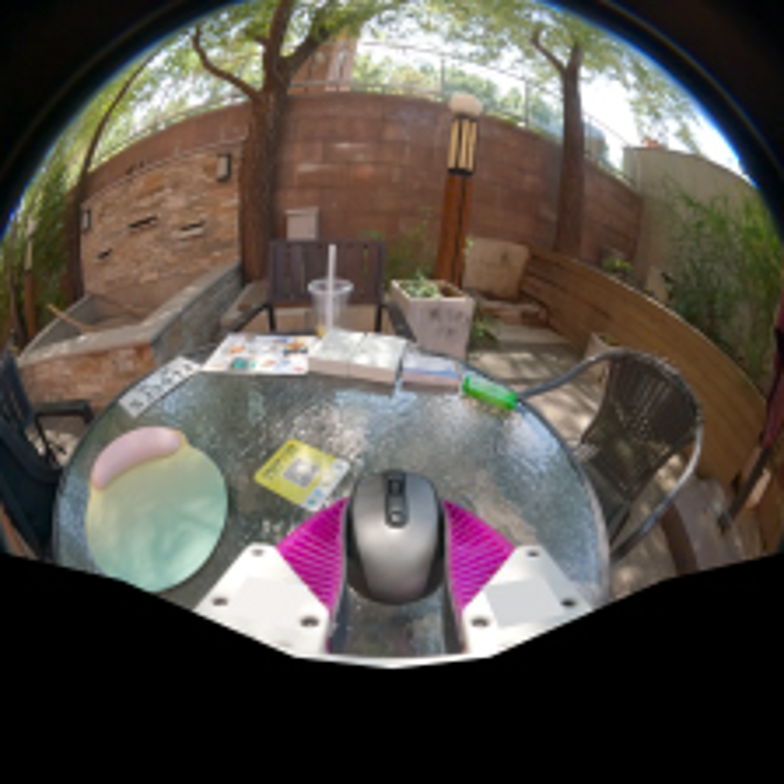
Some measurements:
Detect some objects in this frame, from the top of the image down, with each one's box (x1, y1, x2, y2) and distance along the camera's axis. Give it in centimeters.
wooden lamp post: [434, 94, 483, 287]; 181.5 cm
brown slatted chair: [228, 238, 385, 332]; 111.0 cm
clear plastic cup: [308, 280, 354, 336]; 56.4 cm
square stone planter: [392, 280, 476, 360]; 181.0 cm
white book: [308, 329, 364, 374]; 52.4 cm
white book: [346, 332, 406, 385]; 51.8 cm
sticker sheet: [203, 332, 315, 374]; 55.3 cm
white book: [402, 346, 462, 388]; 51.9 cm
black wicker chair: [518, 350, 704, 564]; 69.1 cm
green plastic object: [462, 374, 518, 410]; 49.3 cm
yellow card: [256, 441, 350, 511]; 33.5 cm

